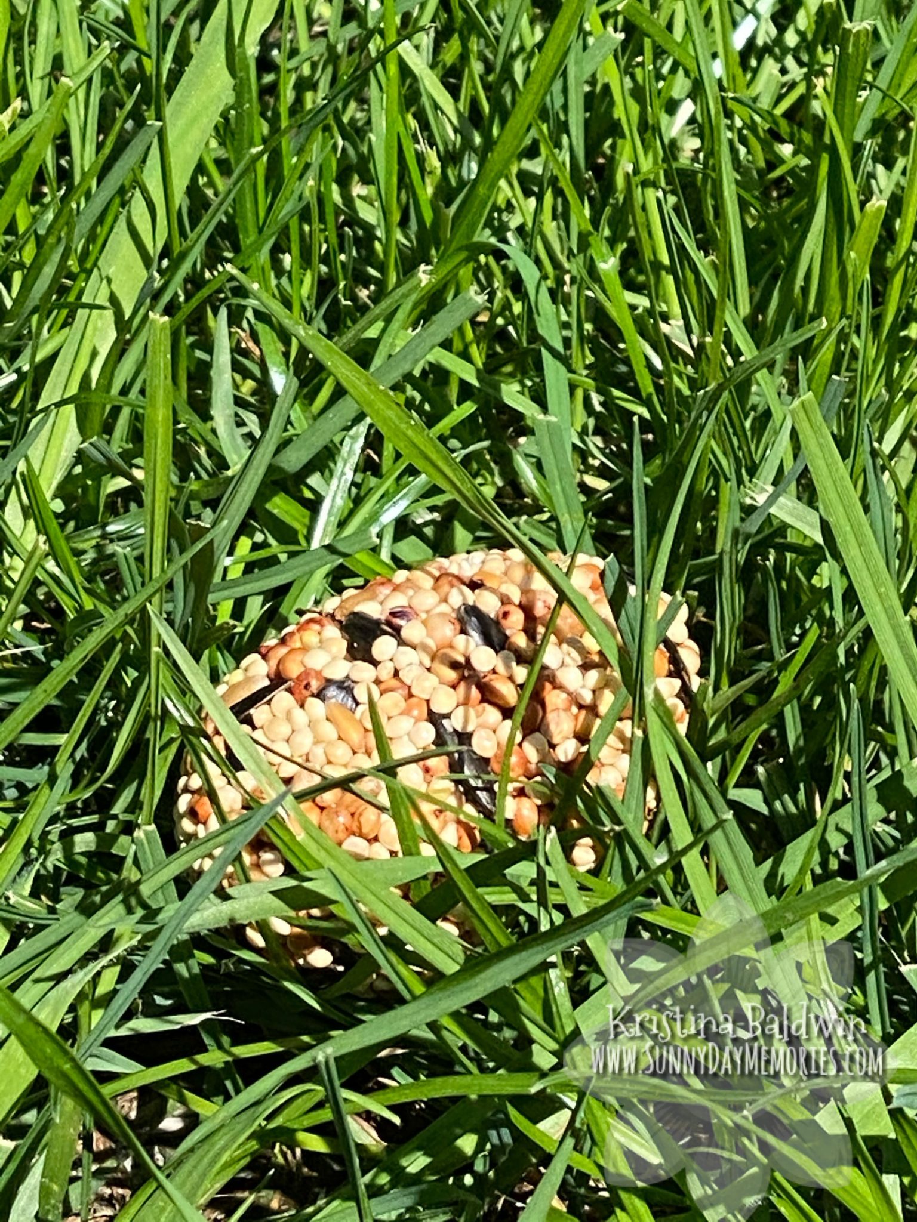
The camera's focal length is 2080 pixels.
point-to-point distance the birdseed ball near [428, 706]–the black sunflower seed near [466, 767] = 0.6 cm
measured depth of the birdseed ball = 17.8 cm
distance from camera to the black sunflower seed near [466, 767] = 17.7 cm
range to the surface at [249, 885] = 17.0 cm
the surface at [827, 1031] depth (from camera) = 16.7 cm
